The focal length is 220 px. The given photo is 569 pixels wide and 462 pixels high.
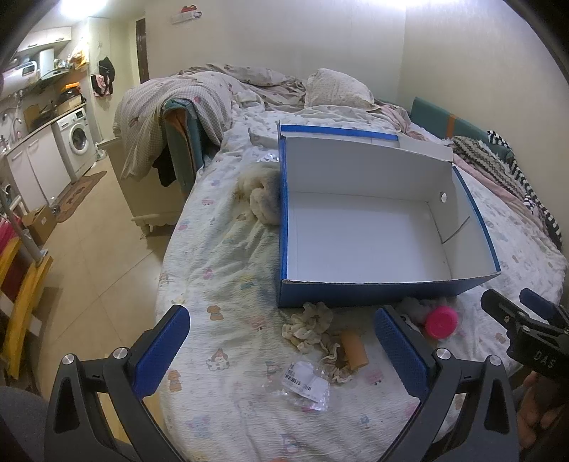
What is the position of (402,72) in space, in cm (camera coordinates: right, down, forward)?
(106.4, -150.7, 128.3)

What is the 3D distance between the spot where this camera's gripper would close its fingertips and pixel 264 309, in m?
0.164

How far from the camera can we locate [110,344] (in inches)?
25.24

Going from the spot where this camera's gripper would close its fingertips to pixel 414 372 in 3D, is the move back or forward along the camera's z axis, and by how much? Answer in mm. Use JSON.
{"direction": "back", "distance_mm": 69}

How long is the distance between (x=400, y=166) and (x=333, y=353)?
1.075 ft

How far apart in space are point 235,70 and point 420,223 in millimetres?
1519

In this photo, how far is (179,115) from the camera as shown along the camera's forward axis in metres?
0.437

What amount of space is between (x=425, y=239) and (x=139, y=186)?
3.372ft

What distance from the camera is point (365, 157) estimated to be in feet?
1.083

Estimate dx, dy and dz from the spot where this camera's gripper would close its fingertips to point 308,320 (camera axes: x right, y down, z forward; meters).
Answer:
(0.032, 0.061, 0.125)

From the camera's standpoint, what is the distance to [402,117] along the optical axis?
3.246 ft

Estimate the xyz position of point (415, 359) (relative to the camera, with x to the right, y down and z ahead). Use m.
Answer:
(0.050, 0.044, 0.063)

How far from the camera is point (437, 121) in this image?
1036 mm

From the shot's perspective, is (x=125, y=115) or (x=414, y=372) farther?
(x=125, y=115)

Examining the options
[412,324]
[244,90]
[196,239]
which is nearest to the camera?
[412,324]

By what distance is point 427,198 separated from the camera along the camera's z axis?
15.82 inches

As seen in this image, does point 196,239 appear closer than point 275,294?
No

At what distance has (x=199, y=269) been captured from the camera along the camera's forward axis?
330 mm

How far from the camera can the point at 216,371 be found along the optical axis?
22.3 cm

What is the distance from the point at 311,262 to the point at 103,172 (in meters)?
2.544

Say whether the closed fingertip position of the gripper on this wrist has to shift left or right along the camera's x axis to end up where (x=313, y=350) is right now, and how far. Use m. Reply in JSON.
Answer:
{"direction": "right", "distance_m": 0.039}

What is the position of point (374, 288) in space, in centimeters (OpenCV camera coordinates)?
(9.5, 4.8, 20.9)

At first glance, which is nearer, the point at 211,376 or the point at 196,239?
the point at 211,376

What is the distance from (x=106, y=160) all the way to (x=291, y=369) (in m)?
3.077

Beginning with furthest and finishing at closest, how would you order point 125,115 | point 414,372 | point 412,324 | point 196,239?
point 125,115 → point 196,239 → point 412,324 → point 414,372

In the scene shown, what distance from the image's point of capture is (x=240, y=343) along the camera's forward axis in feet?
0.834

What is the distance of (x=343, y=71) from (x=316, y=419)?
1.962m
